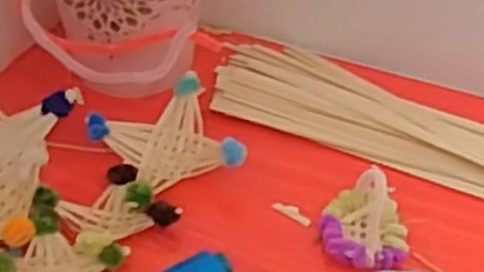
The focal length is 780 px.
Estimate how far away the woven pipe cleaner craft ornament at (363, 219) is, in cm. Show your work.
Endpoints: (368, 168), (368, 271)
Actual size ~ 6.4 cm
Size in pixels = 271 - 168 = 103 px
Distance from the camera = focal length * actual size / size in pixels = 780 * 6.4 / 103 = 48.5 cm
